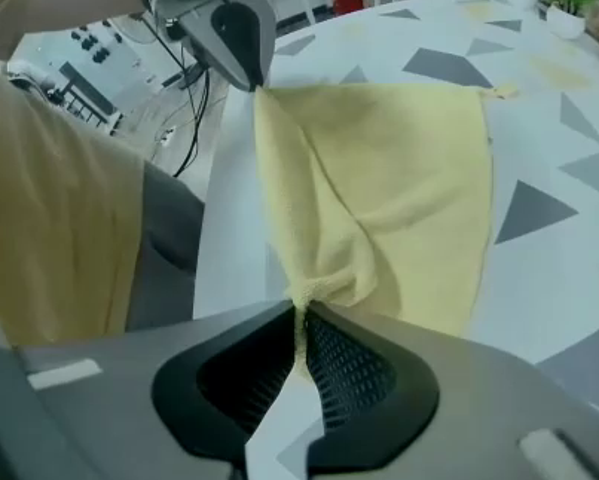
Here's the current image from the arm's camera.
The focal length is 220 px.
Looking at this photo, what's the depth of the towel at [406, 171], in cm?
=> 16.2cm.
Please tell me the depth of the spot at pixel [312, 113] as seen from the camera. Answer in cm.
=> 21.2cm.
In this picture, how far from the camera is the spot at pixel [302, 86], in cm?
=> 23.5cm.
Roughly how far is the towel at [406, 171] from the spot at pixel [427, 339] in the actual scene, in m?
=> 0.135m.
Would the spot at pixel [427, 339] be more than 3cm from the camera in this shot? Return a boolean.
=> True
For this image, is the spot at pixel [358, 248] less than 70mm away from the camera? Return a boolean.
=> False
